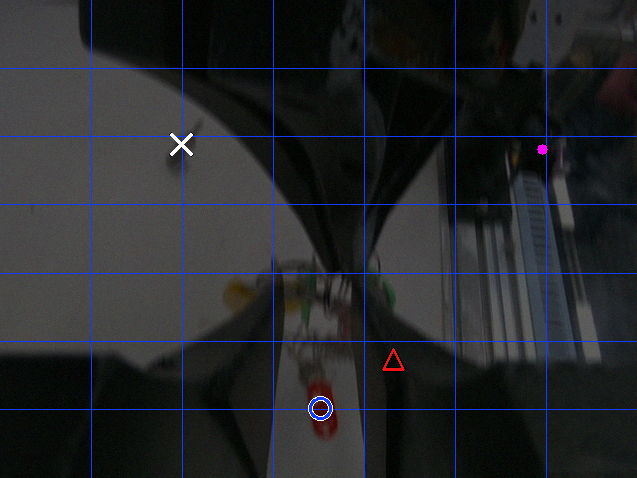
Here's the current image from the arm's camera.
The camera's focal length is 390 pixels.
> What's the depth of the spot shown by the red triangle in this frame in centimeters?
7.7
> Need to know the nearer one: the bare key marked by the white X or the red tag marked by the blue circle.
red tag
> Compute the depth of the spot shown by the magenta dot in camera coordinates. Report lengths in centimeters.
48.7
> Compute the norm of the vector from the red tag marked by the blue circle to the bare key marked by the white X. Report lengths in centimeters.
34.8
